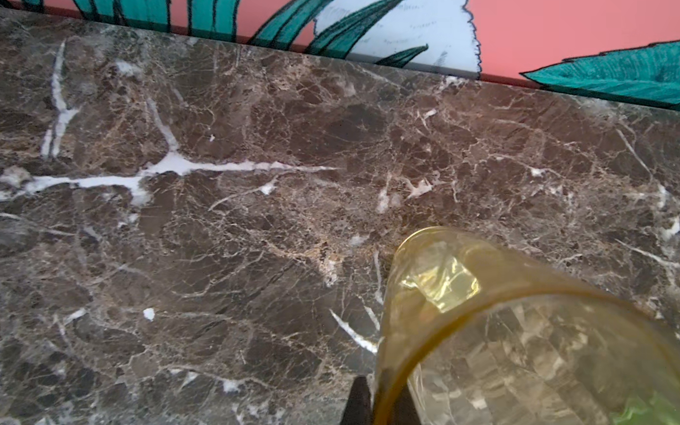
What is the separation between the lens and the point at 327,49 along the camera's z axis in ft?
0.844

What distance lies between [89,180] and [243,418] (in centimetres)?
16.1

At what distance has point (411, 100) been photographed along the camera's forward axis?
24.1cm

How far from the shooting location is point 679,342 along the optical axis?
0.745 ft

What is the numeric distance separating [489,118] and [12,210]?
1.022ft

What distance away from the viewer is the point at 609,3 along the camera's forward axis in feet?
0.623

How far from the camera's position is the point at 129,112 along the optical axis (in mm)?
224

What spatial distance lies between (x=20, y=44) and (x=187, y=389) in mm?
223

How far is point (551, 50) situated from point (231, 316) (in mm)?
288

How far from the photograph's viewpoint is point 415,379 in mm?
192

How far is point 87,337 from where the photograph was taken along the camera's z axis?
203 millimetres

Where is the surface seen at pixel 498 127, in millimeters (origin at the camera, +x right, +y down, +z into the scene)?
(124, -62, 243)

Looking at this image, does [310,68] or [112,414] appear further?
[310,68]

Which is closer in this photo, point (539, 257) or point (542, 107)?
point (539, 257)

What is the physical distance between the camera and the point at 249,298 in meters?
0.211

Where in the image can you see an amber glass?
[527,379]

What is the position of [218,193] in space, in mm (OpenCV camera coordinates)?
(-76, -11, 220)

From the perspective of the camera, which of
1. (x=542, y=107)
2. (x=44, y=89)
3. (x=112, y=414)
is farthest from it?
(x=542, y=107)
